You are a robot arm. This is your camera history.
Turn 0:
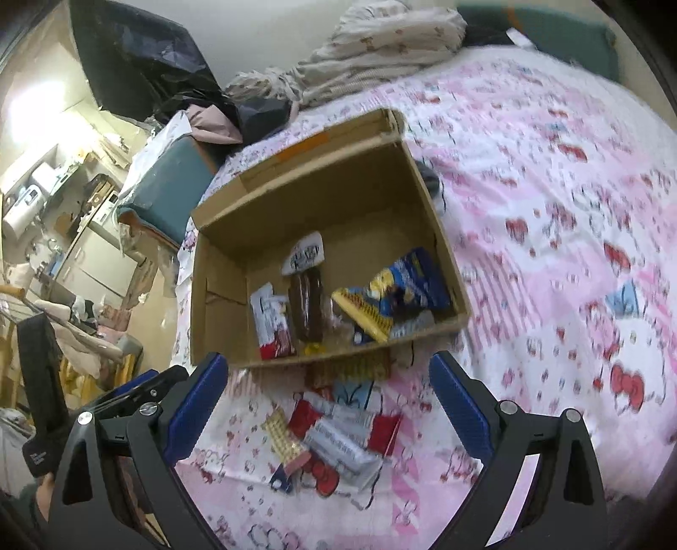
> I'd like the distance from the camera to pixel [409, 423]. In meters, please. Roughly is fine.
0.21
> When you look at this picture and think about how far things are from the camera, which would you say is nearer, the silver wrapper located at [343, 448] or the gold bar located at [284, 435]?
silver wrapper
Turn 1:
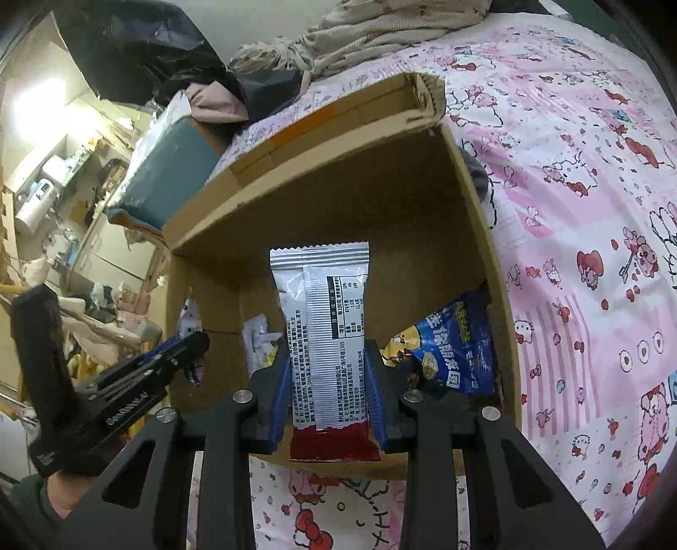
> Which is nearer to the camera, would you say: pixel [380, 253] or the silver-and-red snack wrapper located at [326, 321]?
silver-and-red snack wrapper located at [326, 321]
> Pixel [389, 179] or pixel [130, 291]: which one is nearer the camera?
pixel [389, 179]
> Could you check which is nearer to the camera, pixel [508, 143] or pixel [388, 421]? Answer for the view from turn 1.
pixel [388, 421]
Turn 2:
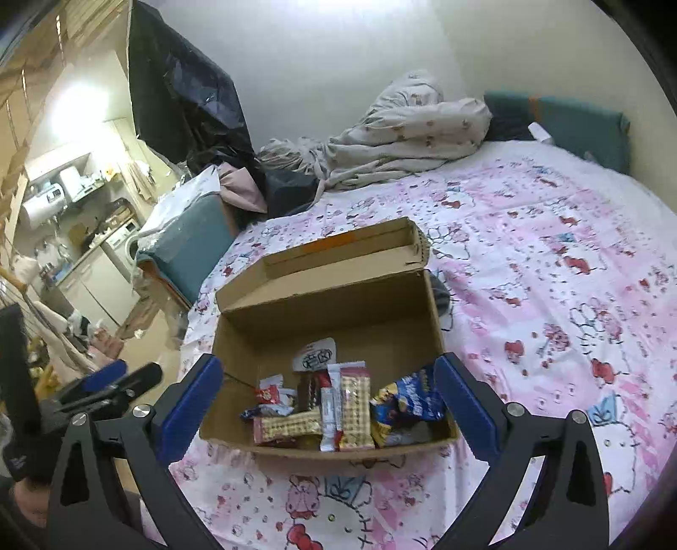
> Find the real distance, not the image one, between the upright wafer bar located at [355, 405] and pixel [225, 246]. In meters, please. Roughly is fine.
0.79
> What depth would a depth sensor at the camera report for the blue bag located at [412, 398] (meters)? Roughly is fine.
0.25
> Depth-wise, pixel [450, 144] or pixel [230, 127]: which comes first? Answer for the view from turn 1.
pixel [450, 144]
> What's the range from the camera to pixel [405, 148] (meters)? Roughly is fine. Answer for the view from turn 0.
0.22
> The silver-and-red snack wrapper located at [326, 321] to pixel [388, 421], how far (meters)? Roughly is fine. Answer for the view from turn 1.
0.05
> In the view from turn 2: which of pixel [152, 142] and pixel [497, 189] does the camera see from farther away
pixel [152, 142]
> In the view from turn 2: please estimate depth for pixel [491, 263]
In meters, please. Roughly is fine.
0.39
